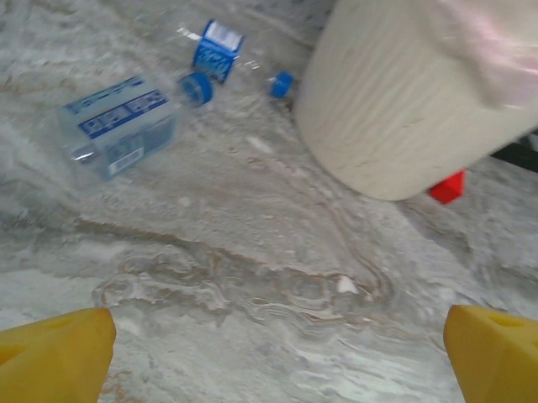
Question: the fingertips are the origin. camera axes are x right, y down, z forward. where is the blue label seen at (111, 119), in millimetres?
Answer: [-128, -100, 163]

